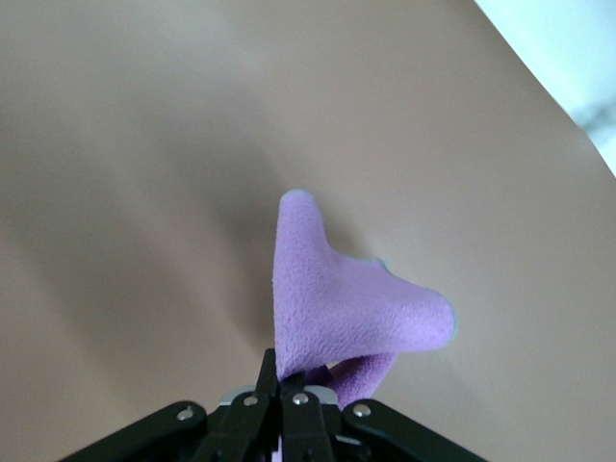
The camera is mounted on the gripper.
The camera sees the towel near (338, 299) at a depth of 161 mm.
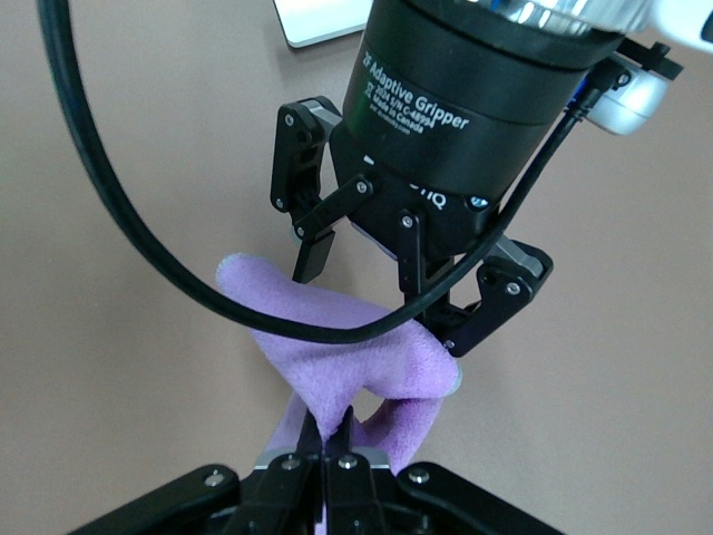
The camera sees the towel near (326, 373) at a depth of 157 mm.
